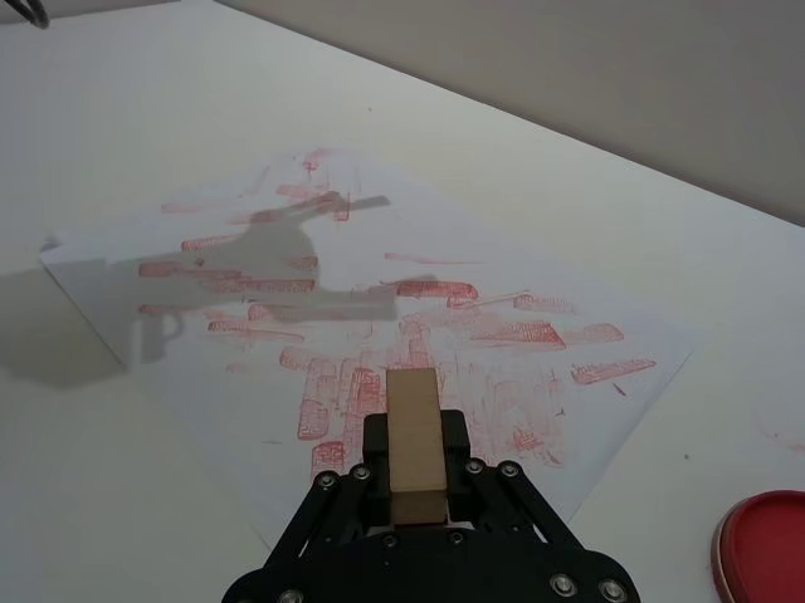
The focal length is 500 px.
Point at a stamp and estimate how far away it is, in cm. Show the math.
Location: (414, 408)
Edge pixels: (387, 448), (442, 446)
Span in pixels = sqrt((442 - 387)^2 + (448 - 446)^2) = 55 px
True span ≈ 1.7 cm
Distance from the camera = focal length * true span / span in pixels = 500 * 1.7 / 55 = 15.5 cm
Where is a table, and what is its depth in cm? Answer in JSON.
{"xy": [152, 102], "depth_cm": 41.2}
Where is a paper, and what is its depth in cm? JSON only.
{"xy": [414, 226], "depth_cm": 29.5}
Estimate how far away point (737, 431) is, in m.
0.20
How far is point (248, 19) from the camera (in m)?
0.60
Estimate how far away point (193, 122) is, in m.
0.39
